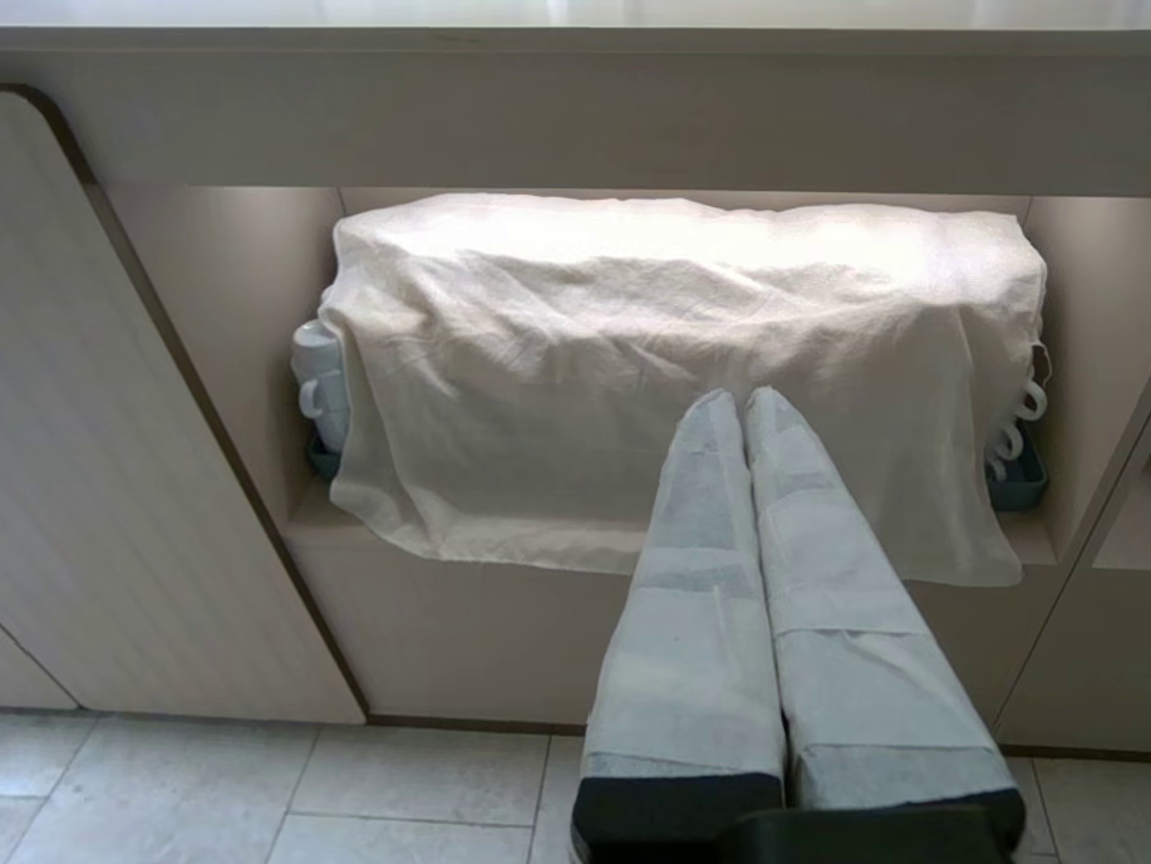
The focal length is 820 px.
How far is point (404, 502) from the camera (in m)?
0.88
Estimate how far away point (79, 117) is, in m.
0.56
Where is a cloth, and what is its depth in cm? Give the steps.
Location: (539, 318)
Endpoints: (348, 376), (1018, 398)
Size in the image = √((1018 − 348)² + (398 − 376)²) = 670 px
True size ≈ 67.6 cm
Depth = focal length × true size ÷ size in the image = 820 × 67.6 ÷ 670 = 82.7 cm
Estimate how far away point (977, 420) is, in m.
0.81
